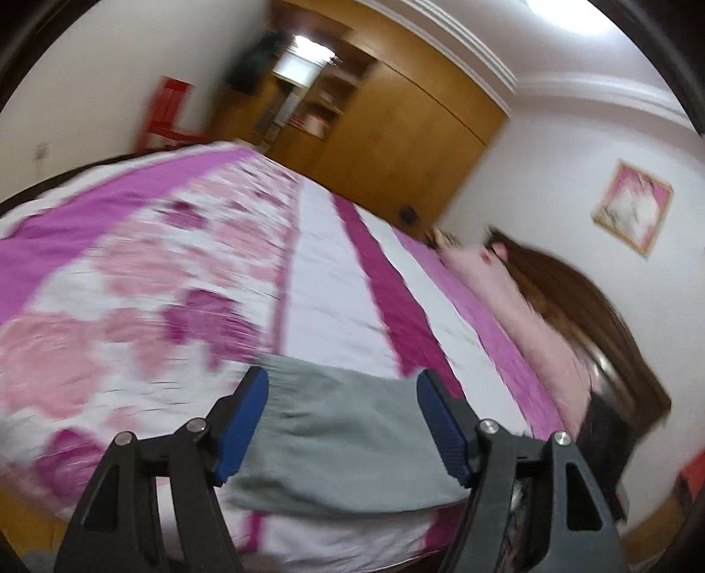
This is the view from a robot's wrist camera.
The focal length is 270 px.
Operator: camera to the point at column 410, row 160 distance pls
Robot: Roughly 2.67 m
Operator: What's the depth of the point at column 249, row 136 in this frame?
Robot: Roughly 2.56 m
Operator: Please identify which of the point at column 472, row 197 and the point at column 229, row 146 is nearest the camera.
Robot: The point at column 229, row 146
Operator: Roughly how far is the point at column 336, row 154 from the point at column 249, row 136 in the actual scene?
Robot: Roughly 1.06 m
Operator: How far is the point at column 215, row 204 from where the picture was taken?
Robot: Roughly 0.52 m
